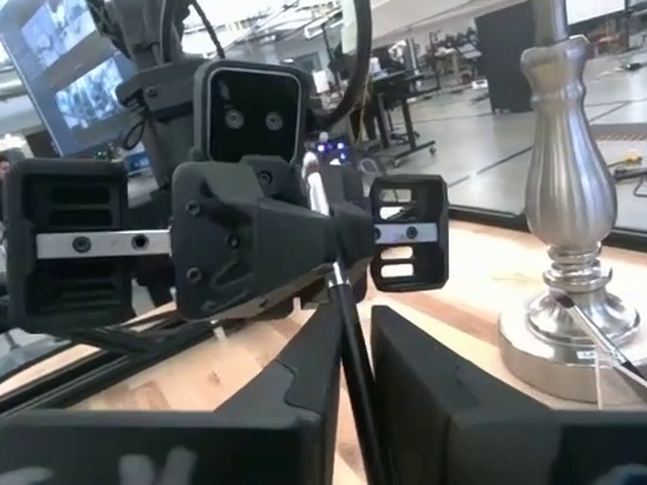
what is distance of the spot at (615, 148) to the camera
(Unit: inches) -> About 132.8 inches from the camera.
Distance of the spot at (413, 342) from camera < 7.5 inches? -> yes
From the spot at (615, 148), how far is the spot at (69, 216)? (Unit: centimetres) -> Looks like 402.0 centimetres.
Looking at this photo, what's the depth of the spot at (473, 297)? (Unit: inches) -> 19.2 inches.
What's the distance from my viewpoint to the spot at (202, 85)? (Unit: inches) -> Depth: 7.6 inches.
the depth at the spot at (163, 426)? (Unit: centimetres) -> The depth is 3.5 centimetres.
